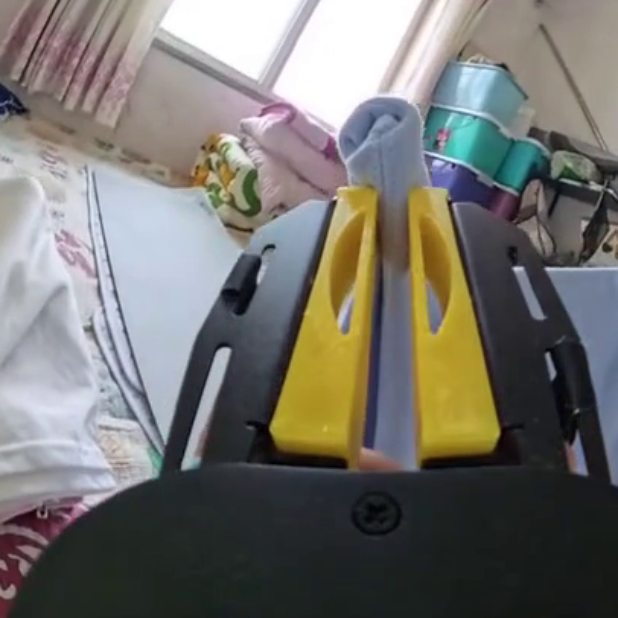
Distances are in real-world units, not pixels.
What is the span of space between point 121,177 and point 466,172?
5.798ft

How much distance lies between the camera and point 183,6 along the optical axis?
1.793 metres

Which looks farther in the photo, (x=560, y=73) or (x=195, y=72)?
(x=560, y=73)

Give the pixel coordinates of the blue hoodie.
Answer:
(385, 149)

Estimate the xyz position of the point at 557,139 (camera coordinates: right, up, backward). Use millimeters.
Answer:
(1619, 1037, -2299)

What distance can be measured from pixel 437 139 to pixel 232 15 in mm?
1402

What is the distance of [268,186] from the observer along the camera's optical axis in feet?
5.240

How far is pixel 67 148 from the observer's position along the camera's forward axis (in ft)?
5.089

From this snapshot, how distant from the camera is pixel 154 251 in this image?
1.104 m

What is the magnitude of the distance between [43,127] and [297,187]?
120.2 centimetres

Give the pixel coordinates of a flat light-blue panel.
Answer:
[614, 364]

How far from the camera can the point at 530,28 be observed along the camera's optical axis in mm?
2519

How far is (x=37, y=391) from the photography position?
1.179 ft

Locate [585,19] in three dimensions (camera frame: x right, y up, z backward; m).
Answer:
(2.086, 2.099, -2.240)

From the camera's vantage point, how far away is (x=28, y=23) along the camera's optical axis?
1.382 m

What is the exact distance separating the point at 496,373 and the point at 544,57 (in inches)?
141.56

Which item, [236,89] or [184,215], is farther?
[236,89]

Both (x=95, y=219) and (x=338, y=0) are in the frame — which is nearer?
(x=95, y=219)

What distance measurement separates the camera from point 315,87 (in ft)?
7.711
